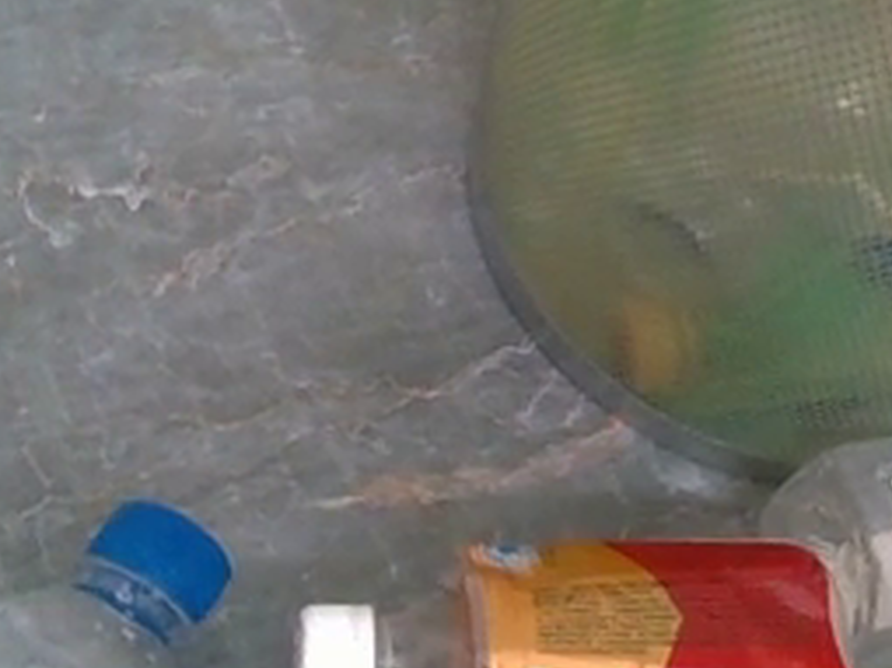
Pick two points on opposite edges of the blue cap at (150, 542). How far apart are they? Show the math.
Real size ≈ 3.2 cm
Edge pixels: (109, 515), (222, 590)
Apparent size = √((222 - 109)² + (590 - 515)²) = 136 px
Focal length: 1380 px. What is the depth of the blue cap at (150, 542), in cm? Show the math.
Depth = focal length · real size / apparent size = 1380 · 3.2 / 136 = 32.5 cm
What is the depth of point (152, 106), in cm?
43.7
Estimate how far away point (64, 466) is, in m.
0.365
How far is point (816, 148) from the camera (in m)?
0.309
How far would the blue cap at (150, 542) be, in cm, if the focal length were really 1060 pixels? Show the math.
Depth = focal length · real size / apparent size = 1060 · 3.2 / 136 = 24.9 cm
